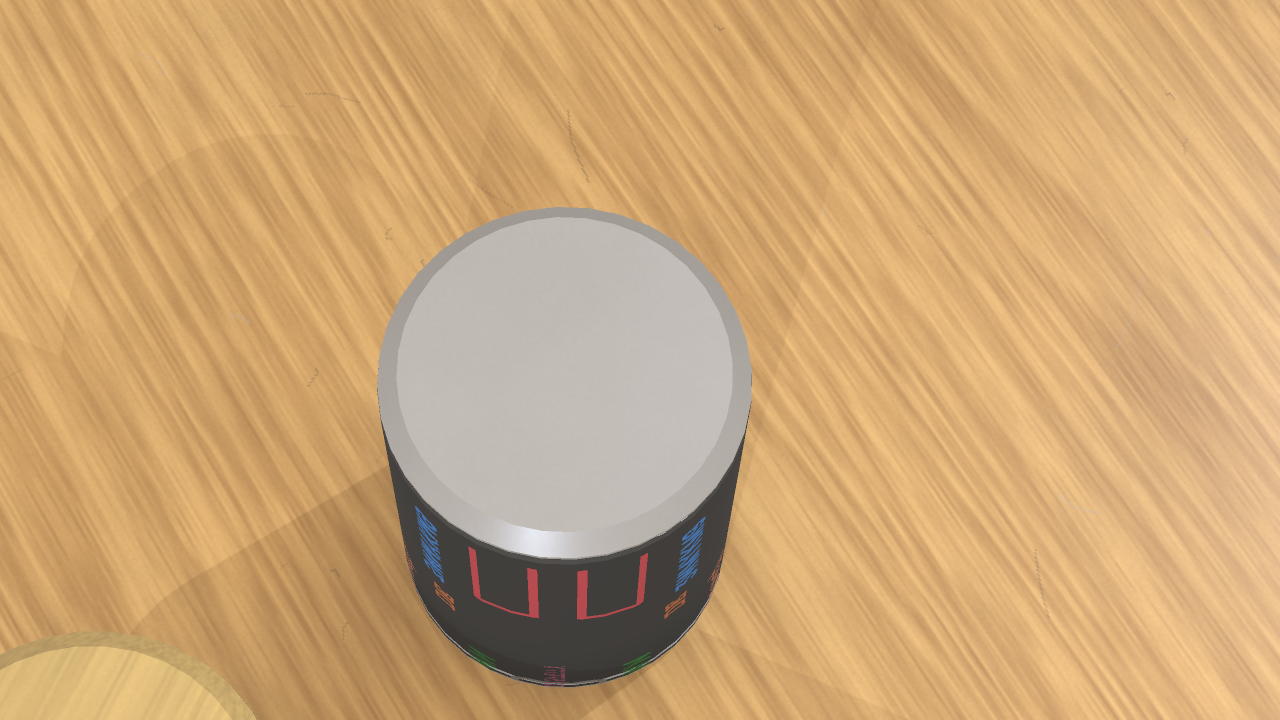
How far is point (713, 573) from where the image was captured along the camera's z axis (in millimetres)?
613

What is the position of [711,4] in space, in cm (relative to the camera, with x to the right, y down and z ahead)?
(1.8, -8.9, 69.5)

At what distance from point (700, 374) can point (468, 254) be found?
5.2 centimetres

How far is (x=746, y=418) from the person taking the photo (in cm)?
54.3

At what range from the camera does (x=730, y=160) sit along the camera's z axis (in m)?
0.68

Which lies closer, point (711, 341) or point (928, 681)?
point (711, 341)

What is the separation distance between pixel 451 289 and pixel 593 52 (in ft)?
0.52

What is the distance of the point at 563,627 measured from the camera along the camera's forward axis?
0.58 meters

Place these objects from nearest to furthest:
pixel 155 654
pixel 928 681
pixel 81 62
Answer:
pixel 155 654
pixel 928 681
pixel 81 62

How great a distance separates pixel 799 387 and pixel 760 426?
1.4 centimetres

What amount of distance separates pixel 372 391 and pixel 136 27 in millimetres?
114

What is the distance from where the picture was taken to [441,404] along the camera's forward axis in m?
0.54

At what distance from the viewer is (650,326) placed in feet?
1.79

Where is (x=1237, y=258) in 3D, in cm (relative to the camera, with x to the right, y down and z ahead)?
(14.6, -2.5, 67.4)

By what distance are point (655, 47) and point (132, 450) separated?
0.536 ft

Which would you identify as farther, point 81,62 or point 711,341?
point 81,62

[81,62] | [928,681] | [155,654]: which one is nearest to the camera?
[155,654]

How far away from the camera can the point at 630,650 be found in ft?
2.00

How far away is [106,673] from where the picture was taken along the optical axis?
518mm

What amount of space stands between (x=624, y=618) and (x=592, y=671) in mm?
39

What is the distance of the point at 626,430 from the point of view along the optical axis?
0.54 meters

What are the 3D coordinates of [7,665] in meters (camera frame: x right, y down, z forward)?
(-0.119, 0.057, 0.518)

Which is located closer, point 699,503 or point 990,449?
point 699,503
